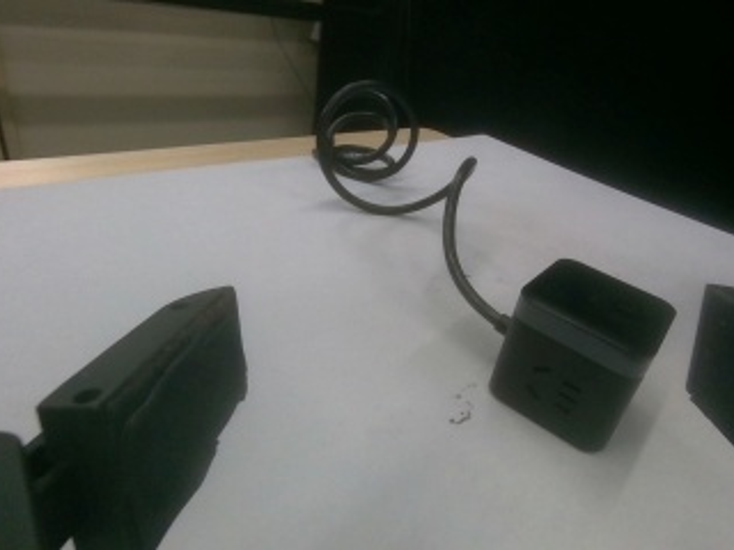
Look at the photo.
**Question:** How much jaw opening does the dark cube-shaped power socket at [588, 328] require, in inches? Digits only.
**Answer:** 2.2

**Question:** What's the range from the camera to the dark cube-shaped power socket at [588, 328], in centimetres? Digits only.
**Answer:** 20.0

